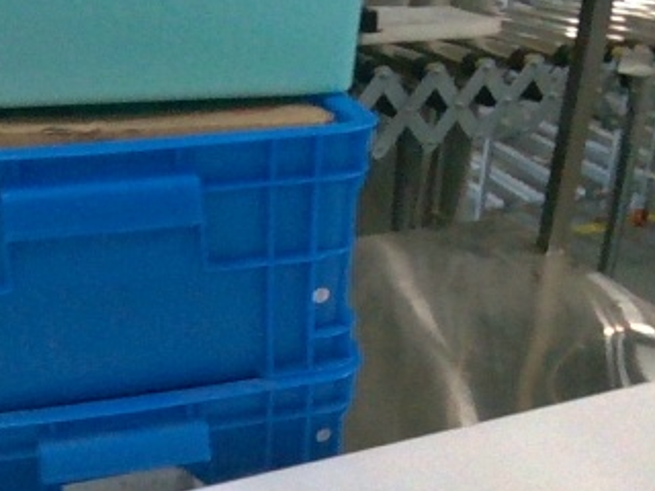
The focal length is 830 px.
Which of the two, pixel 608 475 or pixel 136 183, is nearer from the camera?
pixel 136 183

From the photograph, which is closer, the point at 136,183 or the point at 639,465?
the point at 136,183

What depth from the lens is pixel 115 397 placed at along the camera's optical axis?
1.589 feet

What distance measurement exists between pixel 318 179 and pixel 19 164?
161 millimetres

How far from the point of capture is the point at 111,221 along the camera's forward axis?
0.430m

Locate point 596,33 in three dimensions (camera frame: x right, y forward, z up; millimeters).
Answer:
(379, 1257, 296)

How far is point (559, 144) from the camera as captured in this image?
1303 millimetres

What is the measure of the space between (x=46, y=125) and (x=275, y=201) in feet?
0.440

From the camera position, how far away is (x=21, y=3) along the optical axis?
0.467m

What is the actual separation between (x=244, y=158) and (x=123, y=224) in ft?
0.245

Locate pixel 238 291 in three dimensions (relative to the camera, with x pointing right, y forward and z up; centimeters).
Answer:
(-5.3, 48.7, -2.8)

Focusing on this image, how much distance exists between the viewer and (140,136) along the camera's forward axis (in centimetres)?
46.9

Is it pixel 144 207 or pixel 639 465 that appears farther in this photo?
pixel 639 465

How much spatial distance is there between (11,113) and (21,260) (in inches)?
4.37

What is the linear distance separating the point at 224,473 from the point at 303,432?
2.32 inches

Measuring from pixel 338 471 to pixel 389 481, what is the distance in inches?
1.28

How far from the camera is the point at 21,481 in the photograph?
475mm

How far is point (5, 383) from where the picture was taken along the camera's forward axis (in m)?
0.453

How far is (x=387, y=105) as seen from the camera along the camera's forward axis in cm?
144.7

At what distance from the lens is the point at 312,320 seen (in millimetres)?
511

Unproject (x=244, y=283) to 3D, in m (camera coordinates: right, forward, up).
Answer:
(-0.049, 0.486, -0.023)
